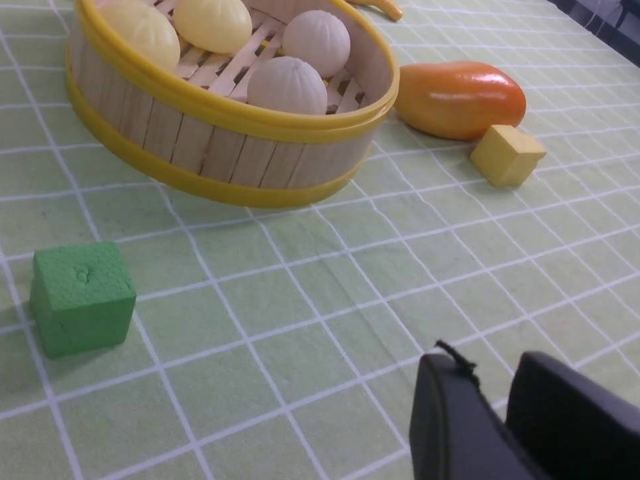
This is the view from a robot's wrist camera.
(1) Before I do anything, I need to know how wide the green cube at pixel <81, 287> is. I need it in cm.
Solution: 5 cm
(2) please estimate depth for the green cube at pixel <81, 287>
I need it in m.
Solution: 0.25 m
